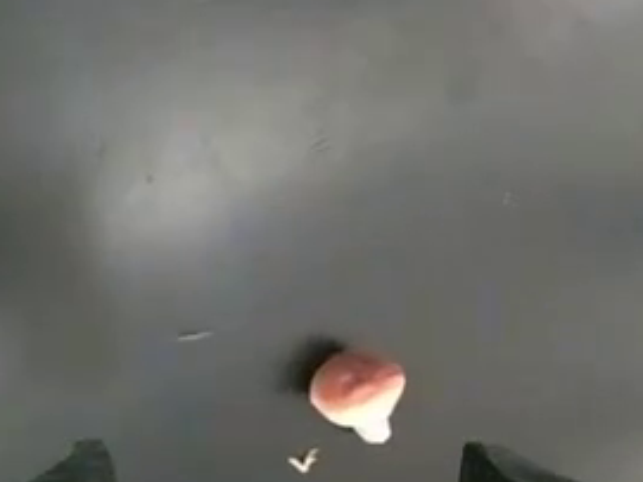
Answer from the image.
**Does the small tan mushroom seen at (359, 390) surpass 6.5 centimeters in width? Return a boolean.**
False

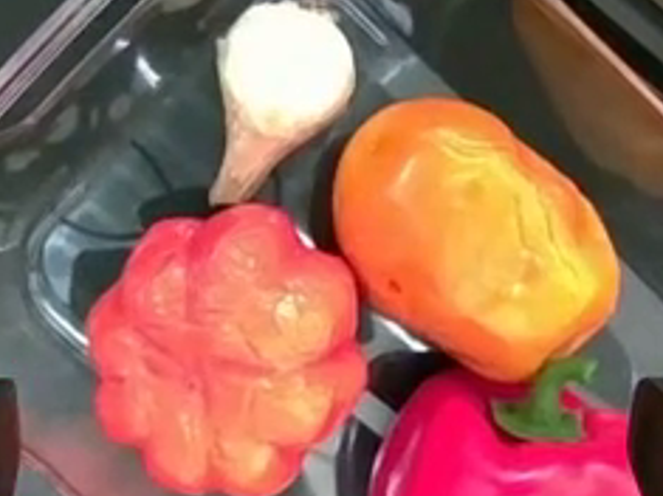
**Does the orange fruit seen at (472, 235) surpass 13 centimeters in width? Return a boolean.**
False

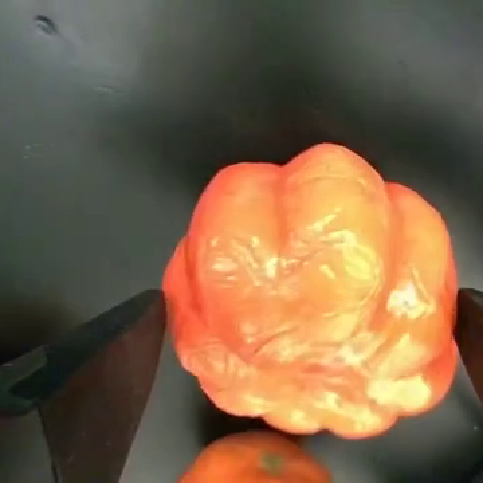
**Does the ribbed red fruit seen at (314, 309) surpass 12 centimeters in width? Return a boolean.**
False

